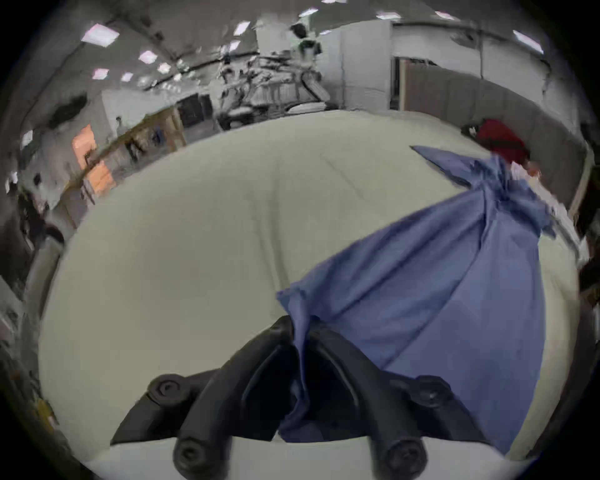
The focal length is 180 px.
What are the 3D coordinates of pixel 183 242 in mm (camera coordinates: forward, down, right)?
(172, 2, -131)

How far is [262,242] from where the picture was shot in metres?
0.162

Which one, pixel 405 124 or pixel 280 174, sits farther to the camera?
pixel 405 124

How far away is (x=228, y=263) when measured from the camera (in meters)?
0.148

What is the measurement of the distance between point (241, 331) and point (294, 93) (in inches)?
187.05

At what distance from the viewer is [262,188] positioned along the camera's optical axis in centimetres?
22.8

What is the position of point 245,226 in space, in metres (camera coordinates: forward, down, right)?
(0.178, -0.014, -0.056)

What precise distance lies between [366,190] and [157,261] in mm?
264

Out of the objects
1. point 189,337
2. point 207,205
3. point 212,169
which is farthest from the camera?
point 212,169

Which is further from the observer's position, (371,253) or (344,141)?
(344,141)

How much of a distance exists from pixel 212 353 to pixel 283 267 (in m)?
0.086

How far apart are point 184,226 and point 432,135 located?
2.442ft

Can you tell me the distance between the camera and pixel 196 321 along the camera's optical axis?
112 mm

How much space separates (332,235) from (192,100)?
8231 millimetres

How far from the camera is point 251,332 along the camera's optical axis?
0.349ft

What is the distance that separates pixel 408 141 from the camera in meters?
0.369

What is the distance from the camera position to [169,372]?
3.27 inches

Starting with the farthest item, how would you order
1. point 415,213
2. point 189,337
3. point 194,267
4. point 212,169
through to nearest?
point 212,169 > point 415,213 > point 194,267 > point 189,337

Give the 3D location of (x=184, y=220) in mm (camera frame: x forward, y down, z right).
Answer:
(200, -26, -151)

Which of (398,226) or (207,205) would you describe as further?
(207,205)

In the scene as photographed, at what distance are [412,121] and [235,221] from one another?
904 mm

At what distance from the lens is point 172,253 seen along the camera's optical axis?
16.2cm

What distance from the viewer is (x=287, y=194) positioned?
0.212 m
